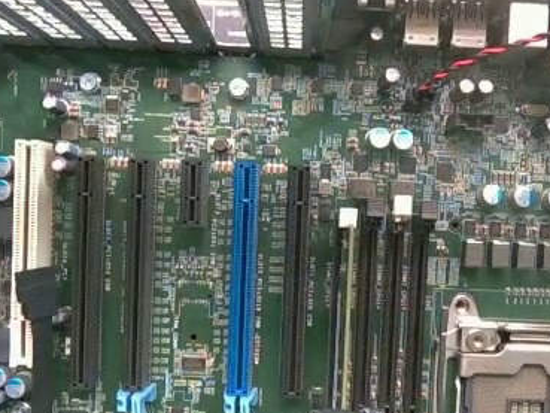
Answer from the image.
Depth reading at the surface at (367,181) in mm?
225mm

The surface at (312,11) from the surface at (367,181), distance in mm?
71mm

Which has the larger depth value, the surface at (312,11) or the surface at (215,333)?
the surface at (215,333)

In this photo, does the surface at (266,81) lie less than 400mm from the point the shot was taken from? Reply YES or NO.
YES

